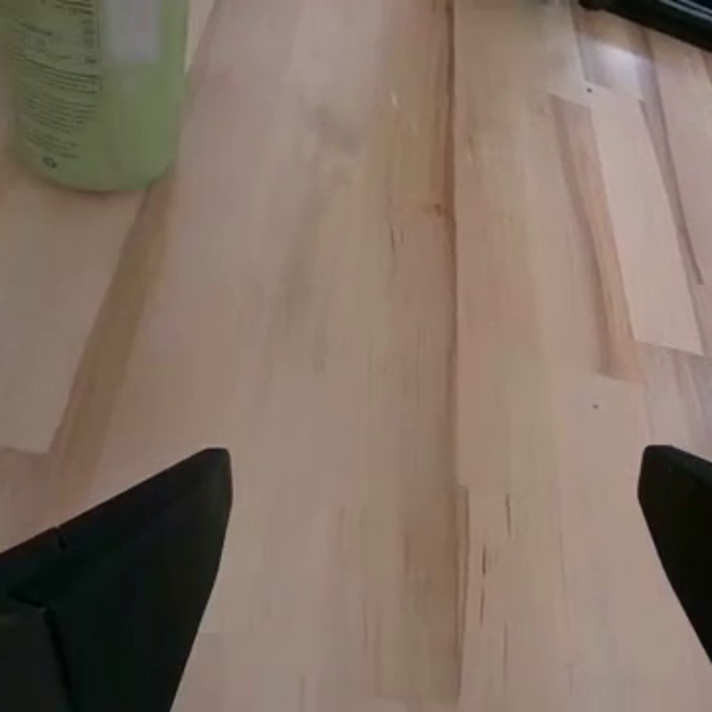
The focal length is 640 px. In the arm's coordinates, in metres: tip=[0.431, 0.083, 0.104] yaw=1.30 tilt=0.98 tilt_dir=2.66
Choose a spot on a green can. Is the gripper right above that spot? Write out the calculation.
Green can: pixel (86, 52)
Where the gripper would land: (307, 612)
Gap right in the picture ~ -0.097 m
Gap up in the picture ~ 0.153 m
Picture right, in the arm's axes = (cos(yaw), sin(yaw)) = (cos(1.30), sin(1.30)) = (0.267, 0.964)
Picture up, in the arm's axes = (-sin(yaw), cos(yaw)) = (-0.964, 0.267)
Move = gap right * picture right + gap up * picture up = -0.097 * (0.267, 0.964) + 0.153 * (-0.964, 0.267) = (-0.173, -0.053) m
Goal = tip + move = (0.431, 0.083) + (-0.173, -0.053) = (0.258, 0.030) m
Length of the move = sqrt((-0.173)**2 + (-0.053)**2) = 0.181 m
Lined up (within 0.02 m)? 0.181 >= 0.02, so no
